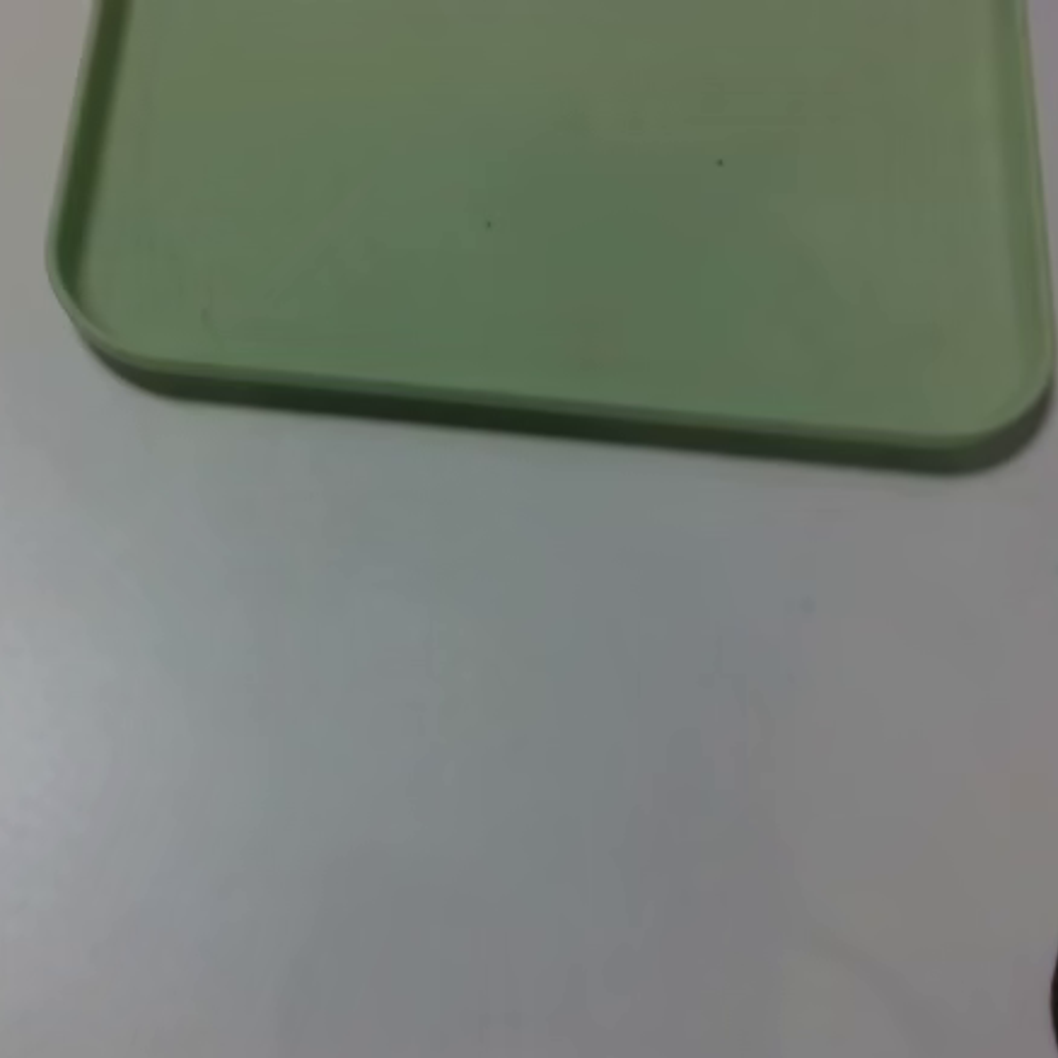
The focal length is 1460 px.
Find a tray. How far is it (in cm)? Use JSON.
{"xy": [559, 409], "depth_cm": 37.1}
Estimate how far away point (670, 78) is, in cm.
41.6
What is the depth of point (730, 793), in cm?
34.7
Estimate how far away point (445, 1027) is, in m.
0.325
